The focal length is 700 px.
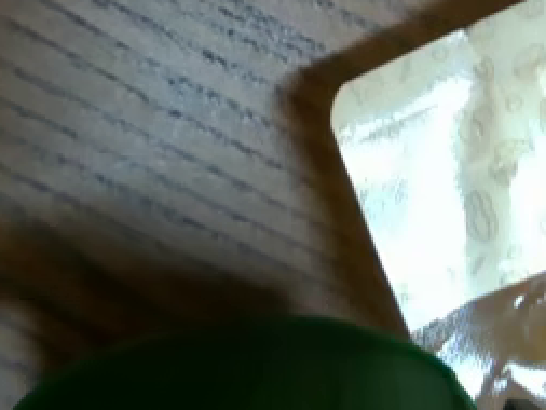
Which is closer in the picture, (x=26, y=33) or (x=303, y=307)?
(x=26, y=33)

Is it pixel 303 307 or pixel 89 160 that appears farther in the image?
pixel 303 307

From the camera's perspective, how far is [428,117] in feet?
0.386

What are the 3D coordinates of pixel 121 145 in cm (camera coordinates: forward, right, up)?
(11.6, -2.5, 1.0)

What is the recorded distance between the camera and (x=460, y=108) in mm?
118

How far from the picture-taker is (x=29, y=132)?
4.32 inches

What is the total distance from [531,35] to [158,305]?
0.256 ft

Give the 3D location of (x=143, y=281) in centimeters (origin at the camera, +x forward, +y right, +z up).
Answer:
(12.3, -2.3, -1.4)

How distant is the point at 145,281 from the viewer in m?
0.123

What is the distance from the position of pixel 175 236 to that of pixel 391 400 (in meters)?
0.051

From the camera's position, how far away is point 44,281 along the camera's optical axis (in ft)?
0.381

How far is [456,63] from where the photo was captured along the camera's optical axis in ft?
0.387

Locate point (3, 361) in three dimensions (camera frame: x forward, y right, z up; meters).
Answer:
(0.117, -0.046, -0.027)

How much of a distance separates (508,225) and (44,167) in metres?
0.078

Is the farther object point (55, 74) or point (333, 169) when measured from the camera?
point (333, 169)

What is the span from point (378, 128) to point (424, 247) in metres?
0.022

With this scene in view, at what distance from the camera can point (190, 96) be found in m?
0.118

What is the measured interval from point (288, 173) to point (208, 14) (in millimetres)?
32

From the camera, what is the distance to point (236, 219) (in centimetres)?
12.7

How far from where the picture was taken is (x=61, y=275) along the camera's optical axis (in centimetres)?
11.7

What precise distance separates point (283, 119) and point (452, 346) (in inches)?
1.95
